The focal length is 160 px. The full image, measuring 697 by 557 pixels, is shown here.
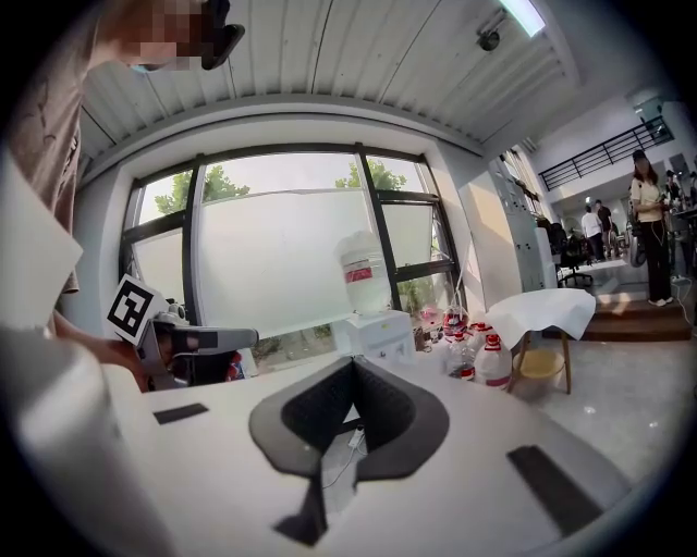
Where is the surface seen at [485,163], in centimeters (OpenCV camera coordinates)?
(214.4, -180.2, 187.2)

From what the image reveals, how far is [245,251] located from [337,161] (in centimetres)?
127.4

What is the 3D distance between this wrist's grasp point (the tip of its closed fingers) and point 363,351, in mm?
725

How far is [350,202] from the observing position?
1505mm

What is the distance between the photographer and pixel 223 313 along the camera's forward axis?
1128 mm

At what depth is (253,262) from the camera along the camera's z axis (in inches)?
48.37

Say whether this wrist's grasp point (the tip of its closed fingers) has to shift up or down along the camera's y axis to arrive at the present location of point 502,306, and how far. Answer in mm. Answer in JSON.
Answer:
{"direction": "down", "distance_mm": 138}

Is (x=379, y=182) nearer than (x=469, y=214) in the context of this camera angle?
No

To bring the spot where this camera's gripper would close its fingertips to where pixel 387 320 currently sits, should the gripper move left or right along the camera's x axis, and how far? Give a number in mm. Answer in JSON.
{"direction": "right", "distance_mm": 189}

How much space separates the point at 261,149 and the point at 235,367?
6.307 feet

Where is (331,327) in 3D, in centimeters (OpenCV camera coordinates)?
(-16.5, 45.3, 141.6)

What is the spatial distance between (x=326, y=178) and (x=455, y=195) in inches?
54.47

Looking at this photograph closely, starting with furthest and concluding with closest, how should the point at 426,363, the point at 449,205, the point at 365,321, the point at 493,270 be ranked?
the point at 449,205 > the point at 493,270 > the point at 426,363 > the point at 365,321

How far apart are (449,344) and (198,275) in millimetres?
2134

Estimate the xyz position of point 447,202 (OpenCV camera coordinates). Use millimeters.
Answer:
(1108, -849, 1641)

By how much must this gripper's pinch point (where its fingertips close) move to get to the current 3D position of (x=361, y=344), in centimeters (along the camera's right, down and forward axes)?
(5.9, 27.2, 65.3)

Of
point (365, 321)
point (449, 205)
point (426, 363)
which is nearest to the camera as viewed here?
point (365, 321)

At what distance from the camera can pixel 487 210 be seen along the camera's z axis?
4.007 ft

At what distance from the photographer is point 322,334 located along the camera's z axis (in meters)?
1.394

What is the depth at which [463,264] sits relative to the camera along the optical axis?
1.577 meters

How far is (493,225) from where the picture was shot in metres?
1.196

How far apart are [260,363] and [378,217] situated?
1702 mm

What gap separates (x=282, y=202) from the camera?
52.53 inches

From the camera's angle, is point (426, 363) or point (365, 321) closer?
point (365, 321)

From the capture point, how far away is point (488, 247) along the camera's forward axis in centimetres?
129.8

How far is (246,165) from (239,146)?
23.5 centimetres
